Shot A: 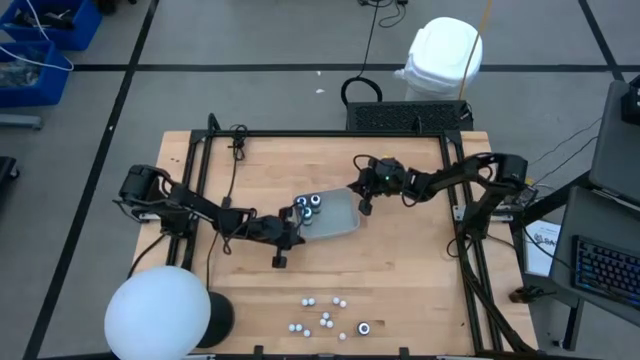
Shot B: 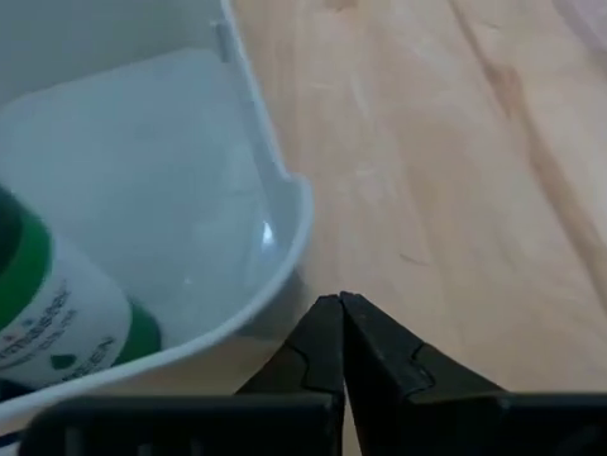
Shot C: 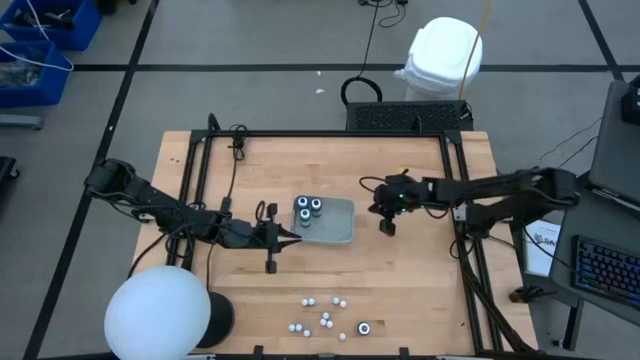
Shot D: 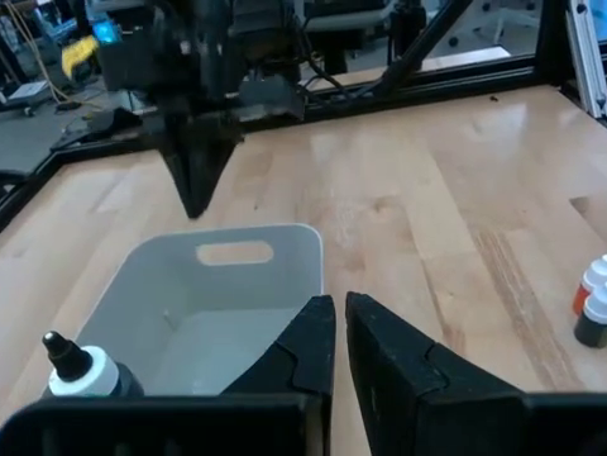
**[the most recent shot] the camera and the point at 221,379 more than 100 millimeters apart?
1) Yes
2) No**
1) Yes

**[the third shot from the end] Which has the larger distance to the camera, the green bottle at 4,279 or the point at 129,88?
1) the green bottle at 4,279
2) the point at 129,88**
2) the point at 129,88

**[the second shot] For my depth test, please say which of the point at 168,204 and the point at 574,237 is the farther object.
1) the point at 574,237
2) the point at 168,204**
2) the point at 168,204

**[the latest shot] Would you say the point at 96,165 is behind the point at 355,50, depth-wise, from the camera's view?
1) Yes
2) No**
2) No

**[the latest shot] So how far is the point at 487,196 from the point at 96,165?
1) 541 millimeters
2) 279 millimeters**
1) 541 millimeters

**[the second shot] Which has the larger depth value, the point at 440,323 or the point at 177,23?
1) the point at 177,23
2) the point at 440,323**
1) the point at 177,23

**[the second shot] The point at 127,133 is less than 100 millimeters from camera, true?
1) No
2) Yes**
1) No

